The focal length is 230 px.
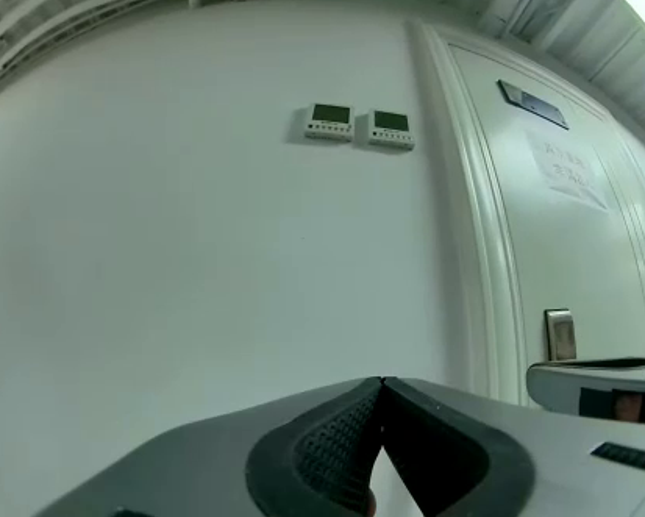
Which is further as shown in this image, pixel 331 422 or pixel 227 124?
pixel 227 124

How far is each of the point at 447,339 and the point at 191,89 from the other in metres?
0.710

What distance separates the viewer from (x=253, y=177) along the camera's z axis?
0.374 meters

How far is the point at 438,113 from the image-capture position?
43.1 centimetres

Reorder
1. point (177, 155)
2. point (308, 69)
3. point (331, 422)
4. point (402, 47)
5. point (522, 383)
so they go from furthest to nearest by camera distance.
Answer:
1. point (402, 47)
2. point (308, 69)
3. point (177, 155)
4. point (522, 383)
5. point (331, 422)

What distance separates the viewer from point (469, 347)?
11.13 inches

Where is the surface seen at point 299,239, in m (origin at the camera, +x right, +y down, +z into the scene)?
(-0.033, -0.027, 0.339)

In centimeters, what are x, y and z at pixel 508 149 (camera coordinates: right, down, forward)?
(42.5, -27.0, 41.8)

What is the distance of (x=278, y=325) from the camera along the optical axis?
0.302 metres

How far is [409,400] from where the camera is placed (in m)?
0.076

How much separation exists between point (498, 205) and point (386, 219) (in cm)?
23.6

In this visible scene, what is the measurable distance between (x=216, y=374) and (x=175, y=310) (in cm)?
10.3

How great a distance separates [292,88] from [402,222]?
1.234ft

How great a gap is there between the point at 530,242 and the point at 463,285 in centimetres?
19.7

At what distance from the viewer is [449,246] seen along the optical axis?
1.099ft

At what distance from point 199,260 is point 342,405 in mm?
316

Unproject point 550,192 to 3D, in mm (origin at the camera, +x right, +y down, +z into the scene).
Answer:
(526, -166, 383)

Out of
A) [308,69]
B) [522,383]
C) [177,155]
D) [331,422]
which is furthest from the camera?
[308,69]

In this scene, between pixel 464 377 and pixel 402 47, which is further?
pixel 402 47

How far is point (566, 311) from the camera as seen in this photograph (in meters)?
0.291

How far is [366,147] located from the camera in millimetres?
396

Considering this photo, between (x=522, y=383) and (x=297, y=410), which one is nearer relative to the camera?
(x=297, y=410)

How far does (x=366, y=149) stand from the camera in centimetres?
39.4
